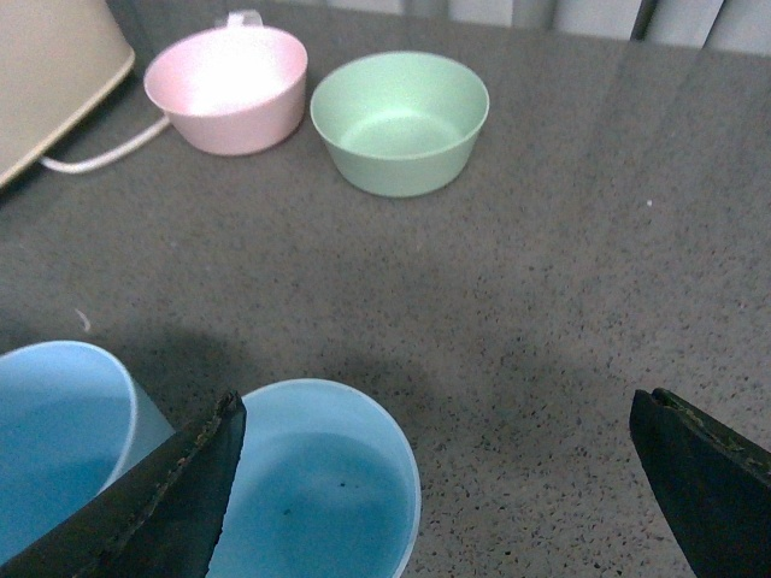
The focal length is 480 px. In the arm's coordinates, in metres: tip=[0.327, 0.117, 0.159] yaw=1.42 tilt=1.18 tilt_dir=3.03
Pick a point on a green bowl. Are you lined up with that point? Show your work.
Green bowl: at (398, 117)
Spot straight below the gripper: (424, 480)
Error right in the image ≈ -0.010 m
Error up in the image ≈ 0.289 m
Image right, in the arm's axes = (cos(yaw), sin(yaw)) = (cos(1.42), sin(1.42)) = (0.150, 0.989)
Image up, in the arm's axes = (-sin(yaw), cos(yaw)) = (-0.989, 0.150)
Move = error right · image right + error up · image up = -0.010 · (0.150, 0.989) + 0.289 · (-0.989, 0.150) = (-0.287, 0.033) m
Goal = tip + move = (0.327, 0.117) + (-0.287, 0.033) = (0.040, 0.150) m
Length of the move = √((-0.287)² + 0.033²) = 0.289 m
Lined up (within 0.02 m)? 0.289 ≥ 0.02, so no
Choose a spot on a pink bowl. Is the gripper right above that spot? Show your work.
Pink bowl: at (229, 84)
Spot straight below the gripper: (424, 480)
Error right in the image ≈ -0.147 m
Error up in the image ≈ 0.326 m
Image right, in the arm's axes = (cos(yaw), sin(yaw)) = (cos(1.42), sin(1.42)) = (0.150, 0.989)
Image up, in the arm's axes = (-sin(yaw), cos(yaw)) = (-0.989, 0.150)
Move = error right · image right + error up · image up = -0.147 · (0.150, 0.989) + 0.326 · (-0.989, 0.150) = (-0.344, -0.096) m
Goal = tip + move = (0.327, 0.117) + (-0.344, -0.096) = (-0.017, 0.021) m
Length of the move = √((-0.344)² + (-0.096)²) = 0.357 m
Lined up (within 0.02 m)? 0.357 ≥ 0.02, so no
